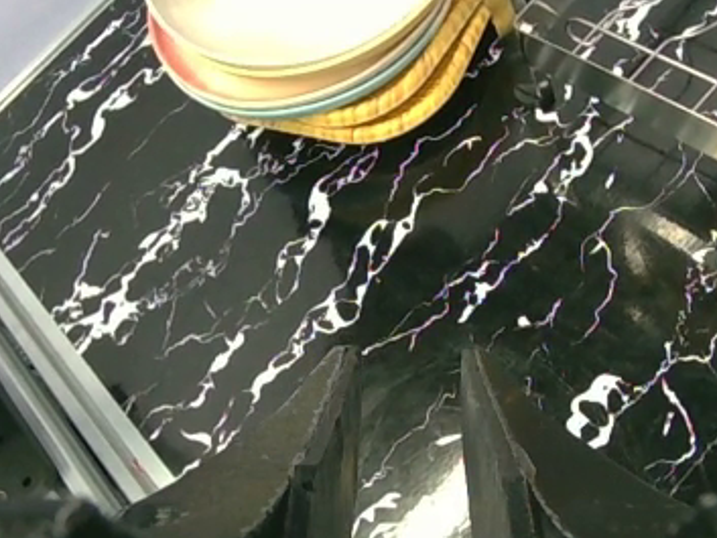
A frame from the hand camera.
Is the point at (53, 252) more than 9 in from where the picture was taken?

yes

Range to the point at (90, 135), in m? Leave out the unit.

0.623

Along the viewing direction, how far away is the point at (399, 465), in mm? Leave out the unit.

417

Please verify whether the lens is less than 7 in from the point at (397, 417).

no

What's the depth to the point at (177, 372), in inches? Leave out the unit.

19.6

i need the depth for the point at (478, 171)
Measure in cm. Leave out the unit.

47.4

